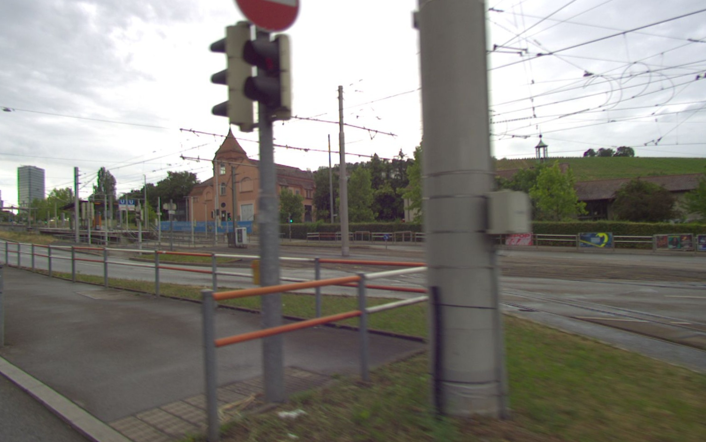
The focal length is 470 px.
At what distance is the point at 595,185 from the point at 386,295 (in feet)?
190

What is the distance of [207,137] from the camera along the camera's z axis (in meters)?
28.0

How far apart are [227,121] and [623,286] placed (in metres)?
11.7

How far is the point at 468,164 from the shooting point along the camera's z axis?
10.8 feet

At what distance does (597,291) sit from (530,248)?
24751mm

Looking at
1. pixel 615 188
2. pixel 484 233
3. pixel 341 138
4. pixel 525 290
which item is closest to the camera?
pixel 484 233

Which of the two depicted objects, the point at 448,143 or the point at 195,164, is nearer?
the point at 448,143

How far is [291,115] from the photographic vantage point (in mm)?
3539

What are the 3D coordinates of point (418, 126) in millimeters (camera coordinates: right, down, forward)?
(505, -709, 3648)

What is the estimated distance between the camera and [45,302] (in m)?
9.18

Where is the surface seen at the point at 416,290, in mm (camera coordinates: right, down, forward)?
(1524, 1638, 11476)

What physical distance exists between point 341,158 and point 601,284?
51.3 feet

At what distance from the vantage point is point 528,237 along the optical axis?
3361cm

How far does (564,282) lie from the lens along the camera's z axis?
13.1m

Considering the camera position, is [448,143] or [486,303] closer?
[448,143]

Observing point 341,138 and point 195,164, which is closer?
point 341,138

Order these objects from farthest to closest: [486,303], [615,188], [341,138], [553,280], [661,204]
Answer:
[615,188], [661,204], [341,138], [553,280], [486,303]

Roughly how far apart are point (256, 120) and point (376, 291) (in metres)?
8.22

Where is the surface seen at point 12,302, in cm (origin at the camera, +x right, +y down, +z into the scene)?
(-691, 161, 916)

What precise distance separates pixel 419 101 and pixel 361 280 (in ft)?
35.5

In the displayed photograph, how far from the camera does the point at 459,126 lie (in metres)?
3.29

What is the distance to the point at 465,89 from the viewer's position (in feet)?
10.9

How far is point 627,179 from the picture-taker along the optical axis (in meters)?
60.6
